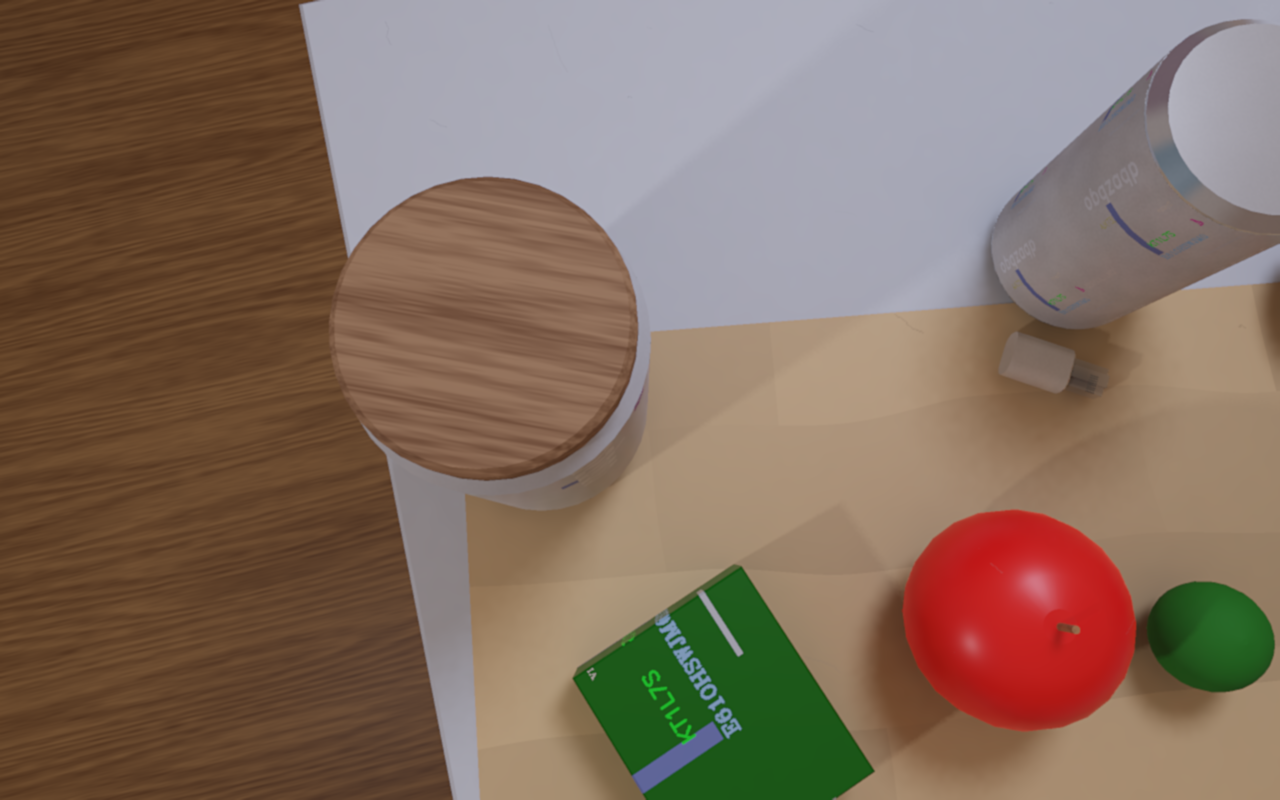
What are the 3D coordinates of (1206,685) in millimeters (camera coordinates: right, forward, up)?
(203, 316, -102)

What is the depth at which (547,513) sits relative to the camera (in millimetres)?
354

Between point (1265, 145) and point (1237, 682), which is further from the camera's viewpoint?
point (1237, 682)

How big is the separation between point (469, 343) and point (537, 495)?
2.25 inches

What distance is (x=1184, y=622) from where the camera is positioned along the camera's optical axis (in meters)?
0.317

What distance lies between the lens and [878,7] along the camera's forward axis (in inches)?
15.33

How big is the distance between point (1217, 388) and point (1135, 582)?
0.288 feet

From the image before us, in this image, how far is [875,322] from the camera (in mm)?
366

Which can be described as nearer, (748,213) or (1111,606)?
(1111,606)

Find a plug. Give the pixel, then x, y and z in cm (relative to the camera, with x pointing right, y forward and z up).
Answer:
(1050, 367), at (16.3, 35.1, 1.3)

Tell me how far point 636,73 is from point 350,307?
216 mm

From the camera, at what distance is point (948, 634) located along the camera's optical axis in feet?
0.957

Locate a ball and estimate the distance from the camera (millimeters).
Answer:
[1210,636], 310 millimeters

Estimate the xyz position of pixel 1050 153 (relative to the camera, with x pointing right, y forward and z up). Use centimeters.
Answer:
(17.6, 37.9, 10.6)

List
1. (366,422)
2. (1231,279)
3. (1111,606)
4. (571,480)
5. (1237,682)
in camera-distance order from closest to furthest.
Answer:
(366,422)
(571,480)
(1111,606)
(1237,682)
(1231,279)

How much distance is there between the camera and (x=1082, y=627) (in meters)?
0.279

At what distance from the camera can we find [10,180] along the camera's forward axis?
46.74 inches

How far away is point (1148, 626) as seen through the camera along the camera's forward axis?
0.333 m

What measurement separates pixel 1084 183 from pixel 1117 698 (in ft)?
0.650
